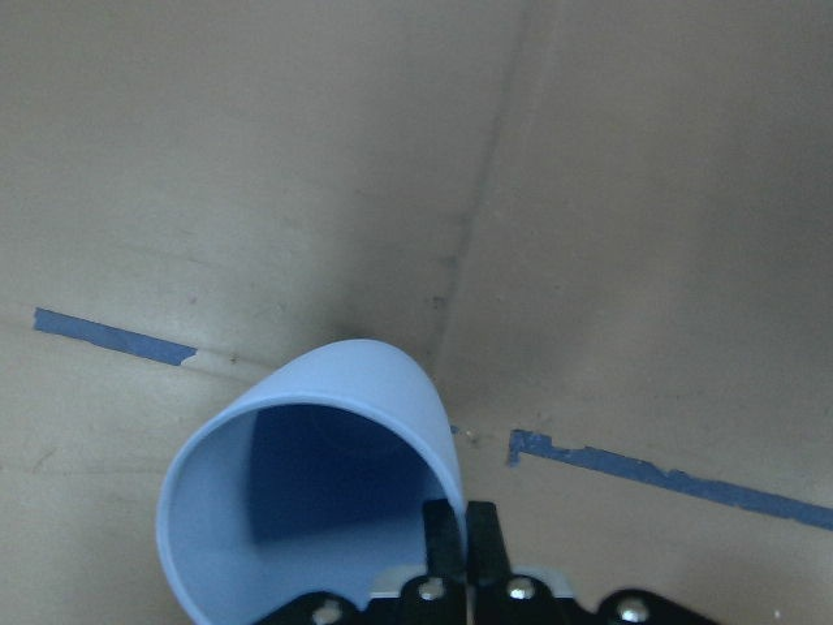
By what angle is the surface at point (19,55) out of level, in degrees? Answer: Roughly 0°
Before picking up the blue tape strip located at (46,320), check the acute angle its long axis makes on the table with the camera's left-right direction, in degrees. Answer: Roughly 15°
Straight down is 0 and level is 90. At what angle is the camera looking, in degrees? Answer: Roughly 6°
